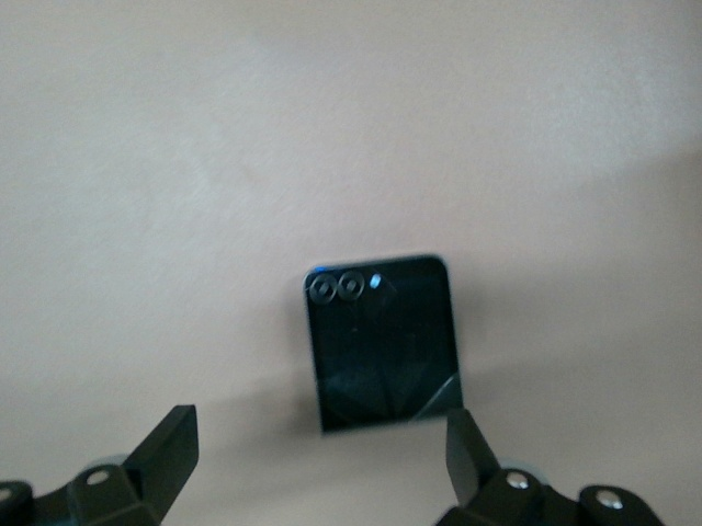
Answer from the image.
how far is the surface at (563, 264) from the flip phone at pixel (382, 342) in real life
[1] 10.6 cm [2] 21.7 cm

[1] 10.6 cm

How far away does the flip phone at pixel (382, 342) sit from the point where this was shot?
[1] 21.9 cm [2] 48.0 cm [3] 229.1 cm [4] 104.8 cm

[1] 21.9 cm

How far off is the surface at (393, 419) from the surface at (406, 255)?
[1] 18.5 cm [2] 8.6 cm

[2] 8.6 cm

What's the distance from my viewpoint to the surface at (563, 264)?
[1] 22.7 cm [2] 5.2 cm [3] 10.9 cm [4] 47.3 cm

[1] 22.7 cm

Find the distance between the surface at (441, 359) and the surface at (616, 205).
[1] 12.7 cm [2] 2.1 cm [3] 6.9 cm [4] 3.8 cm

[1] 12.7 cm

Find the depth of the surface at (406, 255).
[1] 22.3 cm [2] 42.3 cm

[1] 22.3 cm

